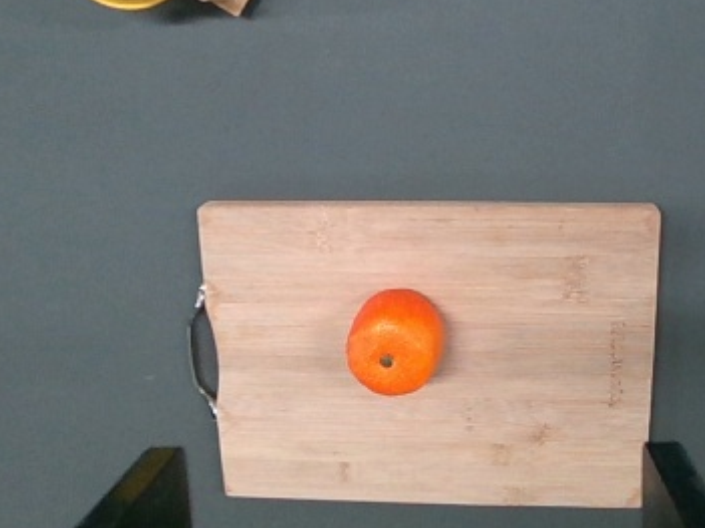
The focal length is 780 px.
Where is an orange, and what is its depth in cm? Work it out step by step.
Pixel: (394, 338)
Endpoints: (396, 290), (396, 396)
Apparent size = 396 - 290 = 106 px
True size ≈ 7.2 cm
Distance = focal length × true size / apparent size = 780 × 7.2 / 106 = 53.0 cm
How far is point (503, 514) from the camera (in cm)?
61.7
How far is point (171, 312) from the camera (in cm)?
59.5
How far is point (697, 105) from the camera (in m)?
0.54
